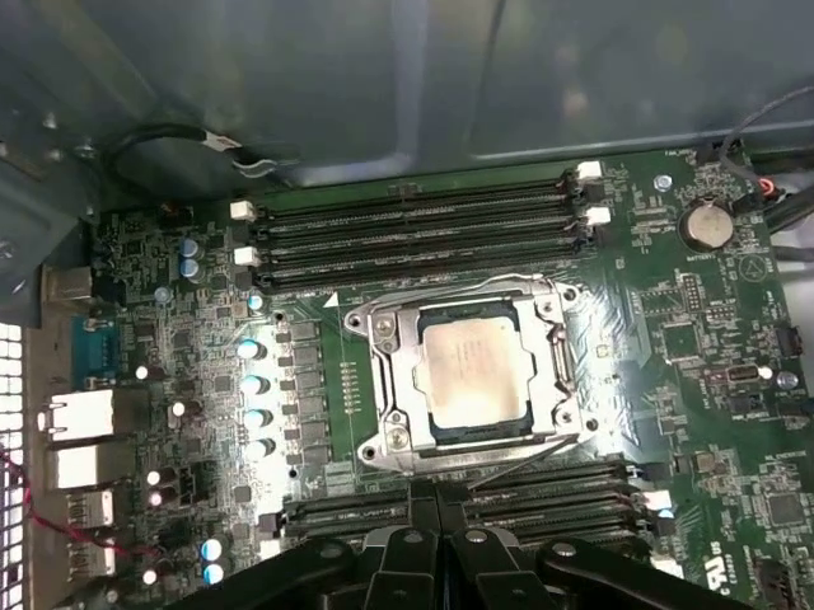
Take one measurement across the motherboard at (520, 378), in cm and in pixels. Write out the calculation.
Actual span ≈ 30.7 cm
Endpoints: (73, 378), (803, 378)
Span in the image = 803 - 73 = 730 px
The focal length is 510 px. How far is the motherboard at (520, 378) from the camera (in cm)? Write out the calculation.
Depth = focal length * actual span / span in the image = 510 * 30.7 / 730 = 21.4 cm
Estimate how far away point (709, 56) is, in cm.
16.8
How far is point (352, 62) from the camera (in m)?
0.154
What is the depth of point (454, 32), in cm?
14.4
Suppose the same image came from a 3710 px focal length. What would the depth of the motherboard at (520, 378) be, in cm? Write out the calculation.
Depth = focal length * actual span / span in the image = 3710 * 30.7 / 730 = 156.0 cm
